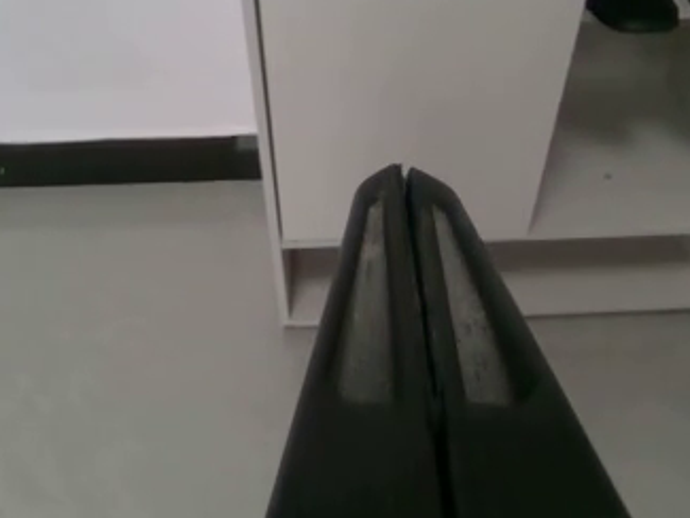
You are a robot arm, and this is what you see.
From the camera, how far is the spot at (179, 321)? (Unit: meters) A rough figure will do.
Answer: 0.92
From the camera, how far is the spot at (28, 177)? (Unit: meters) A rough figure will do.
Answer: 1.06
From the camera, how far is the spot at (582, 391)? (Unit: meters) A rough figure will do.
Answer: 0.85
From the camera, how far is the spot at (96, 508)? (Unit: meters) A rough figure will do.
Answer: 0.76
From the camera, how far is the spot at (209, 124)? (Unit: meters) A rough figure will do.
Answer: 1.02
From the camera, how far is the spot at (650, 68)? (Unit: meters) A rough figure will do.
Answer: 0.99
